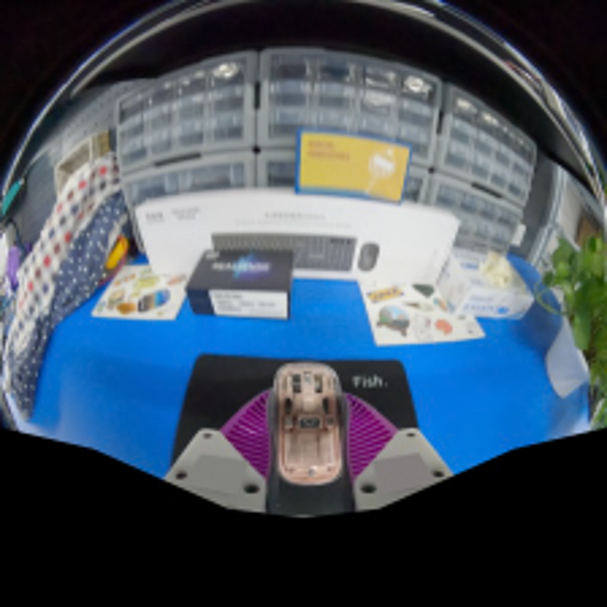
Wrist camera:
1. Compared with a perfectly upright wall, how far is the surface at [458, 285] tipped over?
2 degrees
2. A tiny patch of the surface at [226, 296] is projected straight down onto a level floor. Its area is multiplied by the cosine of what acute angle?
88 degrees
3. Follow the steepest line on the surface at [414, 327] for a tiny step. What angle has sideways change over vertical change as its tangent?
89 degrees
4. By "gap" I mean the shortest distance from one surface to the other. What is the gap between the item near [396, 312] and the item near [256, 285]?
11 centimetres
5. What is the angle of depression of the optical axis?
44 degrees
